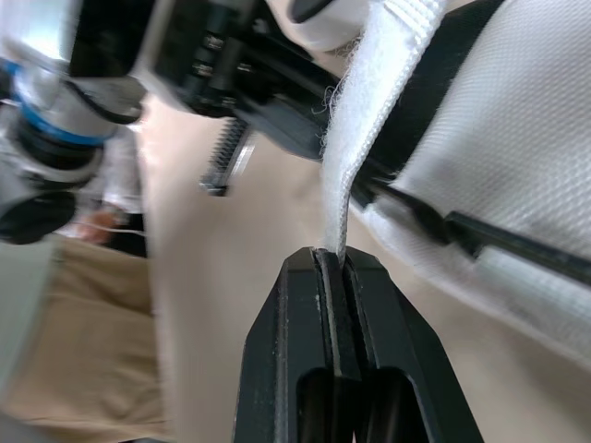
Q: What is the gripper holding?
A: A white fabric strap.
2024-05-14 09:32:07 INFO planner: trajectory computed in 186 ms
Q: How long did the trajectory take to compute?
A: 186 ms
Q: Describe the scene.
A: A black gripper pinches a white fabric strap above a beige surface. White textured fabric with black parts lies to the right, and a blurry robot arm with a blue ring is at the upper left. Something tan or brown is out of focus at the lower left.
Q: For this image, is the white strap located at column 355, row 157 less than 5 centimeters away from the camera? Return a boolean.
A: False
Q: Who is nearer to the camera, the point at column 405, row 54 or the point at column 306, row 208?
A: point at column 405, row 54
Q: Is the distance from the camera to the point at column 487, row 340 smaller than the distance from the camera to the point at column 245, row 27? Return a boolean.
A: True
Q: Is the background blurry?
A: Yes, it's blurry.
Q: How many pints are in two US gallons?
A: There are 16 US pints in two US gallons.
